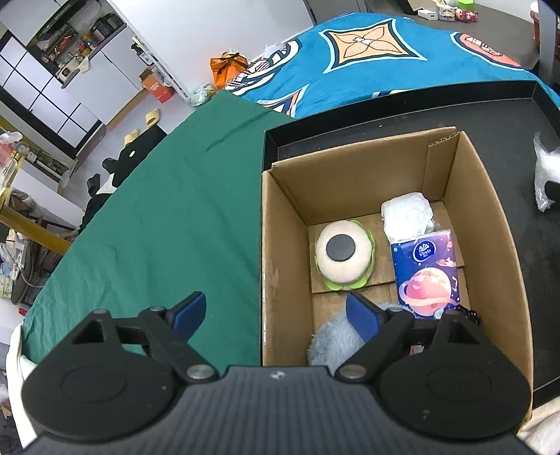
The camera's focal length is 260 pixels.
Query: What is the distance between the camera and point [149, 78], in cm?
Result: Roughly 157.2 cm.
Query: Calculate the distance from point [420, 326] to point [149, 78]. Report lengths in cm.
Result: 218.1 cm or so.
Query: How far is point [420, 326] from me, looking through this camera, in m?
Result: It's about 0.082 m away.
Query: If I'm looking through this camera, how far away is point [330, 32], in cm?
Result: Around 44.6 cm.
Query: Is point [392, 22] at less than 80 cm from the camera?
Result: yep
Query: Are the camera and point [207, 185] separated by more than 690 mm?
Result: nope
